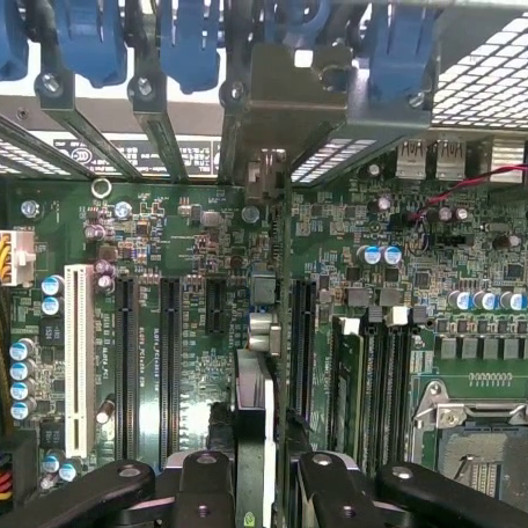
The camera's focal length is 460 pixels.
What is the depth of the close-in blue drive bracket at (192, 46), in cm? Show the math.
True span: about 1.1 cm
Edges: (160, 46), (215, 46)
Span in the image = 215 - 160 = 55 px
Distance = focal length * true span / span in the image = 460 * 1.1 / 55 = 9.2 cm
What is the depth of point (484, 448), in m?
0.224
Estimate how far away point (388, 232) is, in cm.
21.5
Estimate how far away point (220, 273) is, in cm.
21.3
